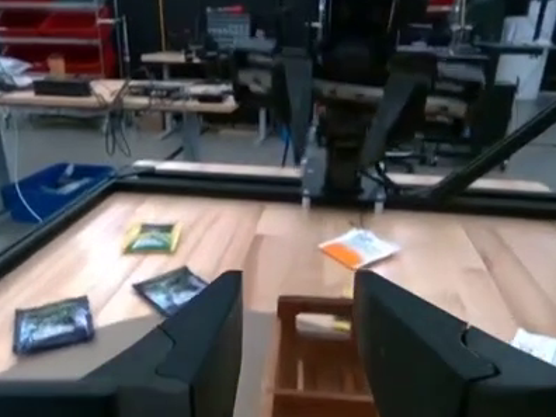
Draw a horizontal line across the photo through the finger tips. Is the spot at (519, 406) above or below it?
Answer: below
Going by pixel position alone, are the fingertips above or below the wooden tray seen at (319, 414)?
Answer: above
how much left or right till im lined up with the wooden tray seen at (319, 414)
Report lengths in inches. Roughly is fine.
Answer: 1 in right
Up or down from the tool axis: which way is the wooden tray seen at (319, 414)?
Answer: down
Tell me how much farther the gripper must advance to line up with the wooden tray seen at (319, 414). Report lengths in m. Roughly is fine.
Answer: 0.12 m
